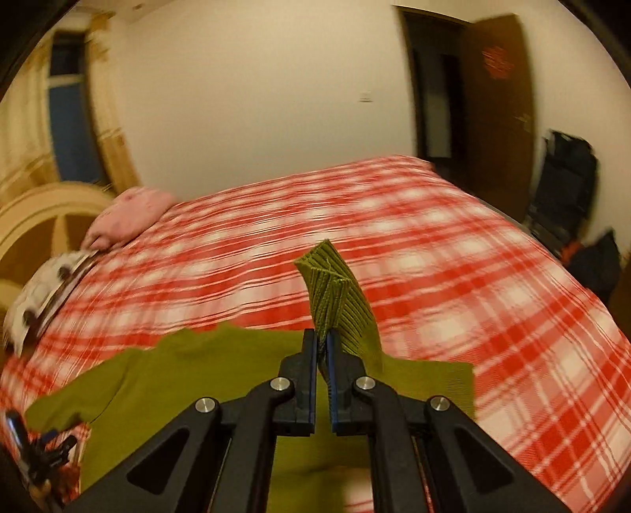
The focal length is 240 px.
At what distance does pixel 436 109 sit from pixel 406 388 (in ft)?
13.623

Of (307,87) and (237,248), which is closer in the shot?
(237,248)

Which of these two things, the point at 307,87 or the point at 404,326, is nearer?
the point at 404,326

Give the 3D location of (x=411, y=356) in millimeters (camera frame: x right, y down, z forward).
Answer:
(122, 112, 284)

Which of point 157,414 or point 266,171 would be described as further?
point 266,171

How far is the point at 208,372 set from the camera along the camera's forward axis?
29.6cm

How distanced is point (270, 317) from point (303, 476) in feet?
0.816

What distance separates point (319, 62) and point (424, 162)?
3.984ft

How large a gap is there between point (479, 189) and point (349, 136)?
4.885 ft

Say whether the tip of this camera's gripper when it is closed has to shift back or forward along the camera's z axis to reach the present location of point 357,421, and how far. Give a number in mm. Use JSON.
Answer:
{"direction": "back", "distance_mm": 66}

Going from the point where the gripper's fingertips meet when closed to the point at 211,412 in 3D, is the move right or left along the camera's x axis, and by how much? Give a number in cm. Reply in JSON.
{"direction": "left", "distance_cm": 3.4}

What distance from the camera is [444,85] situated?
8.546ft

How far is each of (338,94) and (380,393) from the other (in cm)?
212.8

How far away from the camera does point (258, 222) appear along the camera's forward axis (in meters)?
0.727

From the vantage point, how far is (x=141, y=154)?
138.0cm

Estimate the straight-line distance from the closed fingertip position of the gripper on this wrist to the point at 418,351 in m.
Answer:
0.219

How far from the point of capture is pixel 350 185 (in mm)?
900

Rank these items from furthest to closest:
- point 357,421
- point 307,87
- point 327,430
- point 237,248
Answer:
point 307,87 > point 237,248 > point 327,430 > point 357,421

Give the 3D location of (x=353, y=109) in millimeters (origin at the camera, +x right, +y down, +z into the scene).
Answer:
(299, -1342, 1685)

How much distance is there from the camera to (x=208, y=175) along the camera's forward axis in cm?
172.0

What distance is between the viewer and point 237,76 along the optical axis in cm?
134.0

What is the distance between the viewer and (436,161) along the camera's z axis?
3365 millimetres

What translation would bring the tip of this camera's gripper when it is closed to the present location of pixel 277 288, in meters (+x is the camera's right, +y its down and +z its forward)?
(-0.073, -0.005, 0.305)

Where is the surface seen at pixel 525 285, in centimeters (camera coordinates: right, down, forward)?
(38.4, 2.6, 32.3)

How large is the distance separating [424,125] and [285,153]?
8.687 feet

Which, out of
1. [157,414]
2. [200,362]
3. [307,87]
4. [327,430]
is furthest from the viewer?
[307,87]

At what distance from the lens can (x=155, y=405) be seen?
0.250 meters
